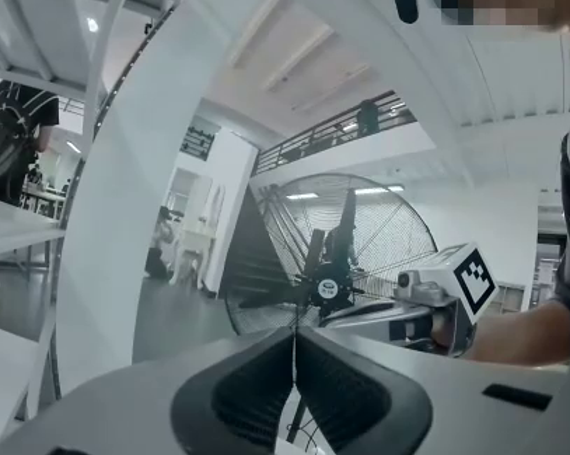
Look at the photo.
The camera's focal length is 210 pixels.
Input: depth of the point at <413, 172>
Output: Approx. 302.6 centimeters.
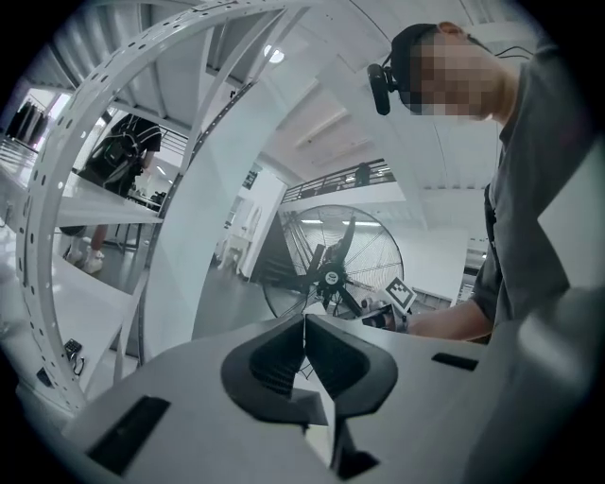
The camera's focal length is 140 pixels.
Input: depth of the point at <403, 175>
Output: Approx. 167.4 centimeters.
